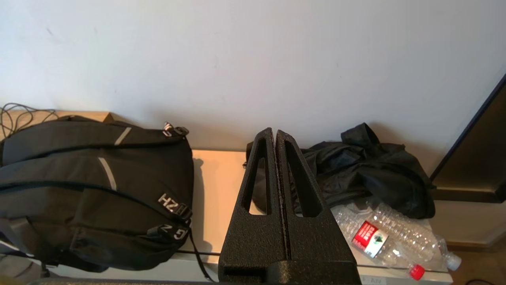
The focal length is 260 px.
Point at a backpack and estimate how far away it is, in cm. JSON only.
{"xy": [90, 186], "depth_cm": 46.3}
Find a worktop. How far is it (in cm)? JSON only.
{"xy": [215, 178], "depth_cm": 75.0}
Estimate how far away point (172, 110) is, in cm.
72.7
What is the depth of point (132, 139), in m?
0.57
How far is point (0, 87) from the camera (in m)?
0.72
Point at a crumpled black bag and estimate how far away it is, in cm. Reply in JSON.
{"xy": [367, 174], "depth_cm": 58.7}
